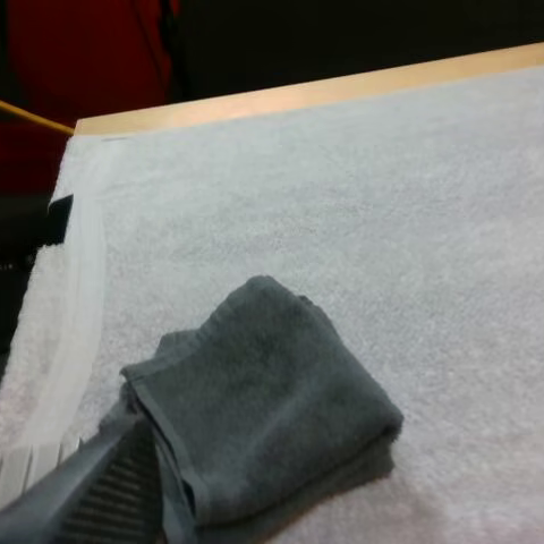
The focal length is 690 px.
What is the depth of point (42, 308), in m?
0.564
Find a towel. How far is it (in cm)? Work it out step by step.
Pixel: (269, 416)
Edge pixels: (177, 470), (351, 355)
Size in the image = √((351 − 177)² + (470 − 355)²) = 209 px
True size ≈ 12.3 cm
Distance from the camera = focal length × true size / size in the image = 690 × 12.3 / 209 = 40.6 cm
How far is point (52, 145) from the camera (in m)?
1.123
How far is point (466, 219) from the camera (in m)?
0.584
